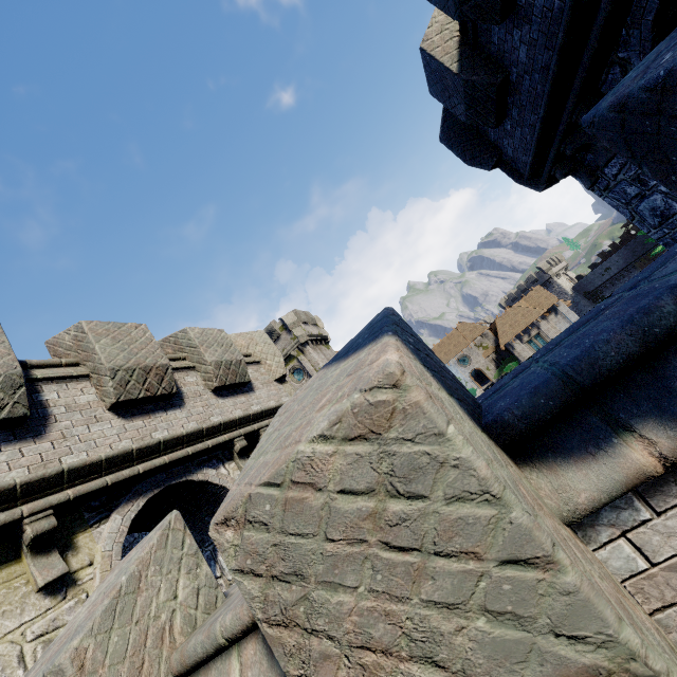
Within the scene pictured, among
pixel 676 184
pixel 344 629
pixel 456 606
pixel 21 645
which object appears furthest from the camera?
pixel 21 645

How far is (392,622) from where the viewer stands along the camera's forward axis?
1.36m

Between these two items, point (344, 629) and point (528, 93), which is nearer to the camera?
point (344, 629)

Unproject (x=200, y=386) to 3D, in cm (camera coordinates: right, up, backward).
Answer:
(-338, -118, -829)

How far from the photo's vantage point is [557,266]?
65.4m

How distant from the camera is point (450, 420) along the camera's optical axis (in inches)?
52.9

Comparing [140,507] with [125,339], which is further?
[125,339]

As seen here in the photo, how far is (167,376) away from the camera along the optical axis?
7.18 metres

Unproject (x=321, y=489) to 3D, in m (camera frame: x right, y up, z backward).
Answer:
(-0.08, -0.67, -1.49)

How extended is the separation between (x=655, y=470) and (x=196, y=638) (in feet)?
10.2

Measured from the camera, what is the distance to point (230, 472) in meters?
7.73

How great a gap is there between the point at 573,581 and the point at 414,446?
2.13 feet

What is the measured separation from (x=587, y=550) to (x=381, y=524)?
0.93 m

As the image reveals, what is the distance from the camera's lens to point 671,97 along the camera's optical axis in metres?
1.54

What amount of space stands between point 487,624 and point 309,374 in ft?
116

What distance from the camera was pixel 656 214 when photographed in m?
6.56

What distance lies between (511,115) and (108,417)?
31.8ft

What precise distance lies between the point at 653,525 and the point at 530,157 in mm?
8131

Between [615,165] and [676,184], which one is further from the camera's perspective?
[615,165]

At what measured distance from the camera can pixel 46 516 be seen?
455 centimetres

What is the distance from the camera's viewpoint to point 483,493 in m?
1.23

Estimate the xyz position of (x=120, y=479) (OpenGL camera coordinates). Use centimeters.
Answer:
(-356, -230, -552)

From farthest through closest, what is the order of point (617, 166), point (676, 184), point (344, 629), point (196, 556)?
point (617, 166), point (196, 556), point (676, 184), point (344, 629)
